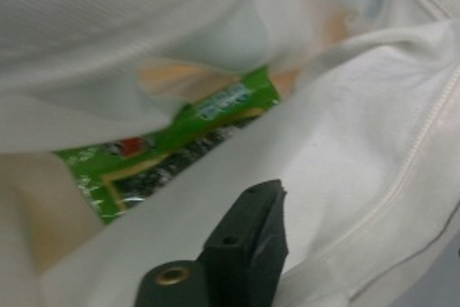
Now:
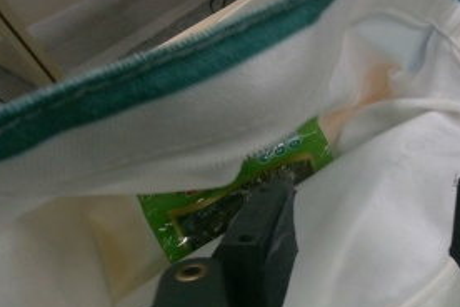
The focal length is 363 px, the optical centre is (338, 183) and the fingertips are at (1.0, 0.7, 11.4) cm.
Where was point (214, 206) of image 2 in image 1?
[156, 168]
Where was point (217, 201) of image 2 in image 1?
[159, 163]
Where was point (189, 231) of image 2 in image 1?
[127, 193]
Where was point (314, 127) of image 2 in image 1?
[263, 80]
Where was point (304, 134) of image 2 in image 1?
[253, 88]
